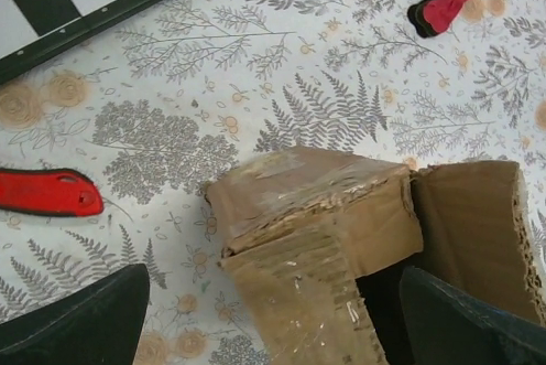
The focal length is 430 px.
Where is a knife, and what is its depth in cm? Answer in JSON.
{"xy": [58, 191], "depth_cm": 34.0}
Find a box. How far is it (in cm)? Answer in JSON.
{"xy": [323, 227], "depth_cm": 20.0}
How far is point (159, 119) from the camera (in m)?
0.384
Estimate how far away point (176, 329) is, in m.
0.404
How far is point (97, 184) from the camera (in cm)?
36.9
